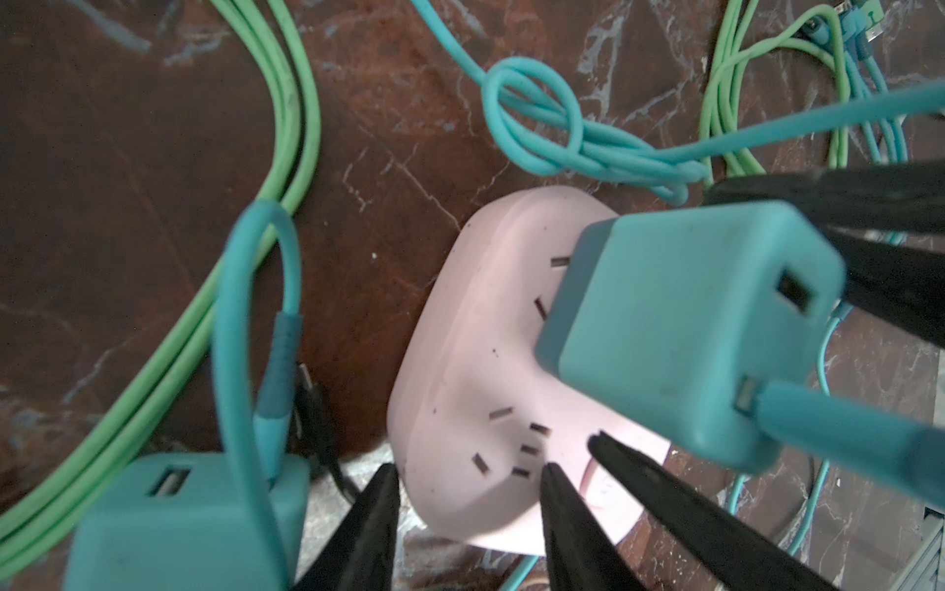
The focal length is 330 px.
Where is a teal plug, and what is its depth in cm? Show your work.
Position in the image: (697, 296)
Edge pixels: (646, 427), (733, 205)
Apparent span = √((733 - 646)² + (427 - 205)²) = 238 px
True span ≈ 3.8 cm
Depth = focal length × true span / apparent span = 330 × 3.8 / 238 = 5.3 cm
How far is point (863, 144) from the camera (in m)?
0.217
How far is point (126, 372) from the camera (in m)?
0.080
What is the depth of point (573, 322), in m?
0.078
